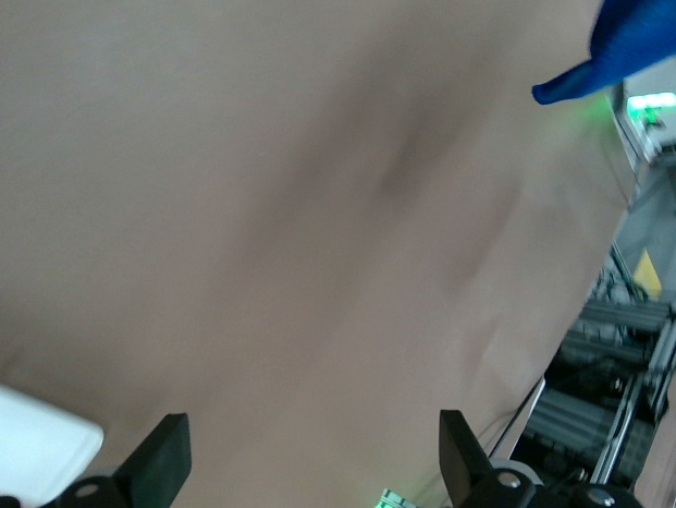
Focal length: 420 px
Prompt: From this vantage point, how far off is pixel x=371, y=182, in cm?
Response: 52.9

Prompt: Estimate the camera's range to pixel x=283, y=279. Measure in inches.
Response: 18.6

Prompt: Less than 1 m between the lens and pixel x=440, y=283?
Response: yep

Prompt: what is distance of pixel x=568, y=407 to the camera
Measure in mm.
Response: 1467

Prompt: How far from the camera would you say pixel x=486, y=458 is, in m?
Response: 0.116

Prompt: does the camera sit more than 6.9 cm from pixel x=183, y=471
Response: yep

